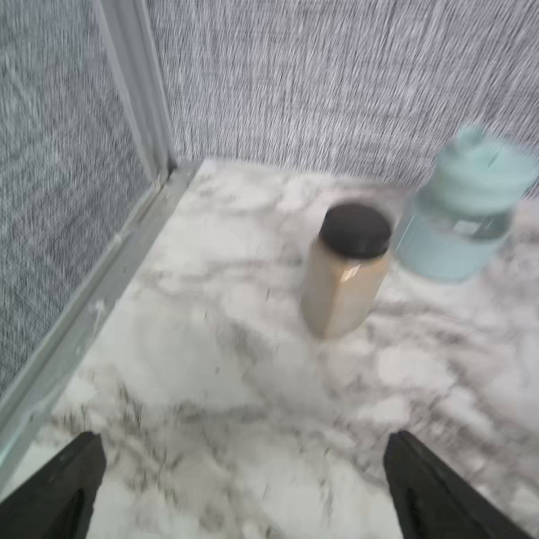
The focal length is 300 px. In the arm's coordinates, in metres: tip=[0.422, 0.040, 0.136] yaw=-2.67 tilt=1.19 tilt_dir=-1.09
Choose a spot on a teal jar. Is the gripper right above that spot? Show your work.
Teal jar: at (452, 231)
Going straight down, the gripper lands at: (242, 500)
Gap right in the image ≈ 0.170 m
Gap up in the image ≈ 0.159 m
Image right, in the arm's axes = (cos(yaw), sin(yaw)) = (cos(-2.67), sin(-2.67)) = (-0.891, -0.454)
Image up, in the arm's axes = (-sin(yaw), cos(yaw)) = (0.454, -0.891)
Move = gap right × image right + gap up × image up = 0.170 × (-0.891, -0.454) + 0.159 × (0.454, -0.891) = (-0.079, -0.219) m
New position = tip + move = (0.422, 0.040) + (-0.079, -0.219) = (0.343, -0.179) m
Length of the move = √((-0.079)² + (-0.219)²) = 0.233 m
Lined up (within 0.02 m)? 0.233 ≥ 0.02, so no
